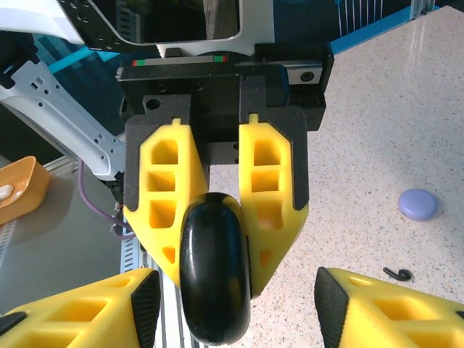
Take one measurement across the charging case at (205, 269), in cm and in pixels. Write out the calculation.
Actual span ≈ 2.0 cm
Edge pixels: (179, 271), (247, 266)
Span in pixels = √((247 − 179)² + (271 − 266)²) = 68 px
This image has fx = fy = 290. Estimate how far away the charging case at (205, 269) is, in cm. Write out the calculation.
Distance from the camera = focal length × actual span / span in pixels = 290 × 2.0 / 68 = 8.5 cm
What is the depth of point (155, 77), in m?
0.12
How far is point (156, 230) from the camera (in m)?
0.10
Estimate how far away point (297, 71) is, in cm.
12.5
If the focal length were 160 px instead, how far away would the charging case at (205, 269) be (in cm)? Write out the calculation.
Distance from the camera = focal length × actual span / span in pixels = 160 × 2.0 / 68 = 4.7 cm
